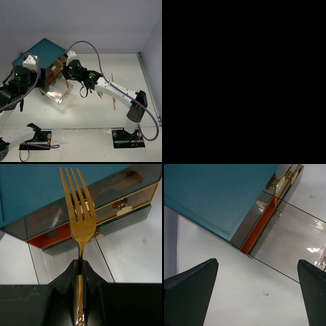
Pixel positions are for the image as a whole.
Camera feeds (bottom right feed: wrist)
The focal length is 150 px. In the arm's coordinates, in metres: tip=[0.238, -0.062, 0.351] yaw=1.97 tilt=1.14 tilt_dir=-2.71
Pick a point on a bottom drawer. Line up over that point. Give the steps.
Bottom drawer: at (296, 242)
Spot straight below the gripper: (269, 278)
Gap right in the picture ≈ 0.087 m
Gap up in the picture ≈ 0.112 m
Picture right, in the arm's axes = (cos(yaw), sin(yaw)) = (cos(1.97), sin(1.97)) = (-0.389, 0.921)
Picture up, in the arm's axes = (-sin(yaw), cos(yaw)) = (-0.921, -0.389)
Move = gap right · picture right + gap up · picture up = 0.087 · (-0.389, 0.921) + 0.112 · (-0.921, -0.389) = (-0.137, 0.037) m
New position = tip + move = (0.238, -0.062) + (-0.137, 0.037) = (0.101, -0.025) m
Distance to move = √((-0.137)² + 0.037²) = 0.142 m
Lined up to begin with (within 0.02 m)? 0.142 ≥ 0.02, so no
